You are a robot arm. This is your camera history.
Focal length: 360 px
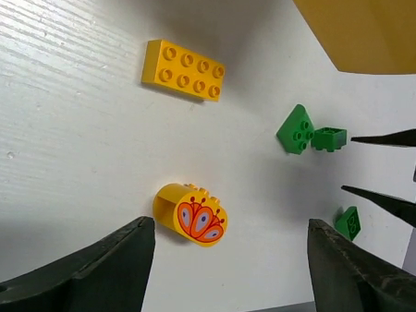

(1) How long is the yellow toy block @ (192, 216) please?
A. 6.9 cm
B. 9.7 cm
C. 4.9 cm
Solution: A.
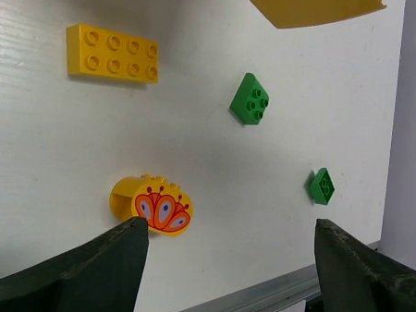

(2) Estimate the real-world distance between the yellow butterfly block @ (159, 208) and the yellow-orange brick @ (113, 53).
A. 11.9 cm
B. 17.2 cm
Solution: A.
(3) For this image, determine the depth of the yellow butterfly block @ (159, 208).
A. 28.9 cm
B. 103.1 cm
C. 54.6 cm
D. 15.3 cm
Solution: A.
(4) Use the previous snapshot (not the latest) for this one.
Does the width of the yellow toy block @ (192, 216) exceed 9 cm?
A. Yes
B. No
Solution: B.
